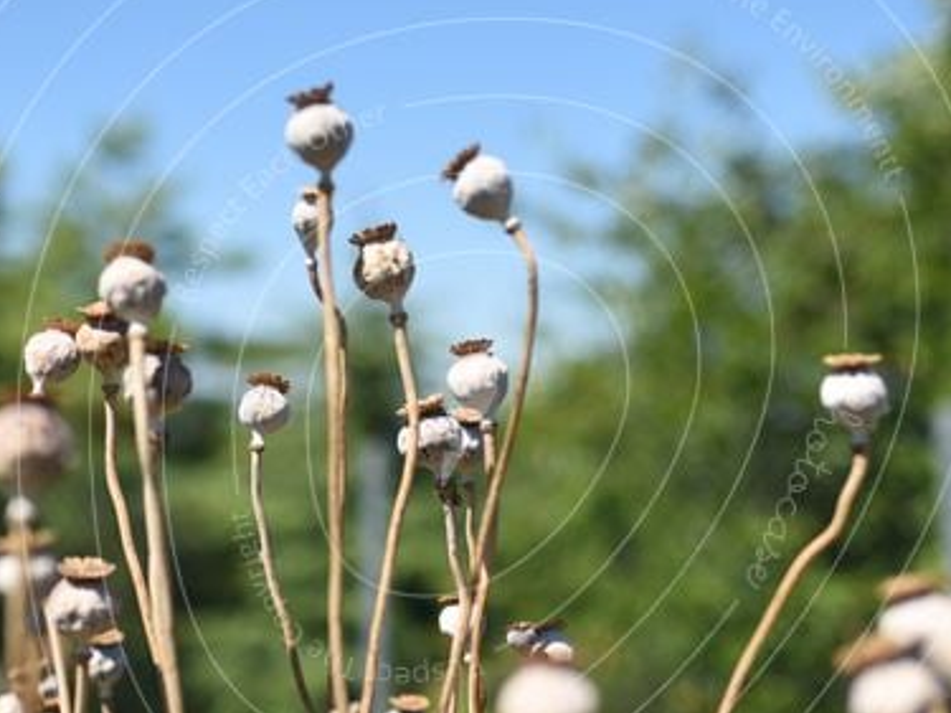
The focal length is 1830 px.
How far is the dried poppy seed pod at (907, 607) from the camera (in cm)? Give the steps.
Opposite edges: (911, 574), (911, 650)
Physical size: about 3.1 cm
Apparent size = 650 - 574 = 76 px
Depth = focal length * physical size / apparent size = 1830 * 3.1 / 76 = 74.6 cm
